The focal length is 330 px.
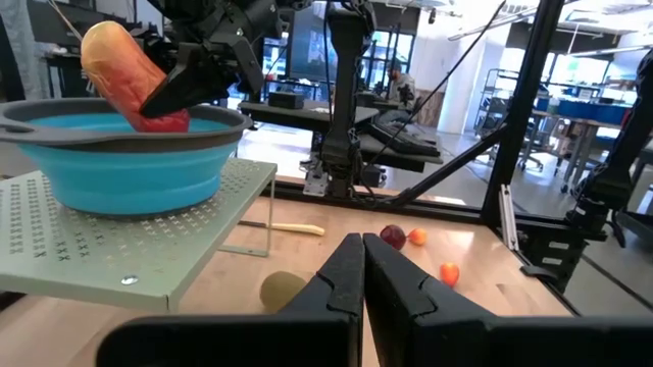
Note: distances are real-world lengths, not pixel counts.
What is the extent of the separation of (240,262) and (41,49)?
5.092 metres

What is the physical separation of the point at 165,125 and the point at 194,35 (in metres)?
0.098

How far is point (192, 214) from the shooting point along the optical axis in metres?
0.299

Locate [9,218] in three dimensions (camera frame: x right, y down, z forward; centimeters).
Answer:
(-24.6, 2.5, 25.2)

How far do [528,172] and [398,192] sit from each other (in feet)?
13.916

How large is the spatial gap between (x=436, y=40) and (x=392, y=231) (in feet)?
16.682

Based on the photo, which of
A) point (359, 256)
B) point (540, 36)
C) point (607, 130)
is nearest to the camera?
point (359, 256)

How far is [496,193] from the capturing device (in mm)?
764

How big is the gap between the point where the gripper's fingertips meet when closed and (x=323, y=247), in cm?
48.7

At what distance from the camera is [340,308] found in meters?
0.060

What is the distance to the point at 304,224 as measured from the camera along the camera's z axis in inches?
26.19

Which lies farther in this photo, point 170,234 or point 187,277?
point 170,234

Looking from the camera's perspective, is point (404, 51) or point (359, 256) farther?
point (404, 51)

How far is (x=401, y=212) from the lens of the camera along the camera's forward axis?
0.781 metres

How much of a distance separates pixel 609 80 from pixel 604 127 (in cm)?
116.1

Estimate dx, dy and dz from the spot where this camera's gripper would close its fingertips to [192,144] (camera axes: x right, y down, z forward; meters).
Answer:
(-0.113, -0.051, 0.139)

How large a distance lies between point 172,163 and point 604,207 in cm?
92.2

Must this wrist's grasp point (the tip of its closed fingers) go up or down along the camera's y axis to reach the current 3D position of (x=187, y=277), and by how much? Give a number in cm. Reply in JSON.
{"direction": "down", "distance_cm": 4.1}

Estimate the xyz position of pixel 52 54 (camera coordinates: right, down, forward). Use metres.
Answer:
(-3.354, -1.606, 3.959)

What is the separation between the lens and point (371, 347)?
1.238 feet

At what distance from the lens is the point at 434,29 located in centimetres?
485.2

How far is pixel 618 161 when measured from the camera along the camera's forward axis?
733 mm

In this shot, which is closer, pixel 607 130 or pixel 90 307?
pixel 90 307

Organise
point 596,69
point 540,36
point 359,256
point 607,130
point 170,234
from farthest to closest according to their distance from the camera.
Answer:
point 596,69, point 607,130, point 540,36, point 170,234, point 359,256

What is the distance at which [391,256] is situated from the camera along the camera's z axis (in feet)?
0.283

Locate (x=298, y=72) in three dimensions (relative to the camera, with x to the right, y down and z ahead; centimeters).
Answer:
(-11.3, -42.0, 121.4)

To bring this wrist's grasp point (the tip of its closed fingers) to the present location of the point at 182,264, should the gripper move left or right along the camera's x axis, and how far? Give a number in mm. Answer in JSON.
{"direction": "left", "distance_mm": 111}
